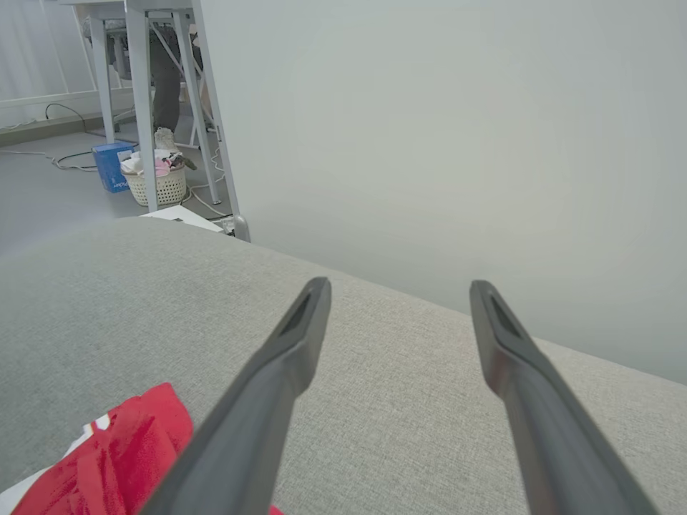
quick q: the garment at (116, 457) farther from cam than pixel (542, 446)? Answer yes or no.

Yes.

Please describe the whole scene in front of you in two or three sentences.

Two grey gripper fingers reach over a grey, fabric-like surface, with bunched red and white cloth at the lower left. A plain, pale panel stands behind the surface. In the background at the upper left are table legs, a basket holding cloth, a blue box, some cables and part of a person's legs.

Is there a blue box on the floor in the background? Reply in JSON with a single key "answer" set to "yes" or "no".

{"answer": "yes"}

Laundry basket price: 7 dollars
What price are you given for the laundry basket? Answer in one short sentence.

The laundry basket costs 7 dollars.

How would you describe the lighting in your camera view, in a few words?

Soft, even indoor lighting

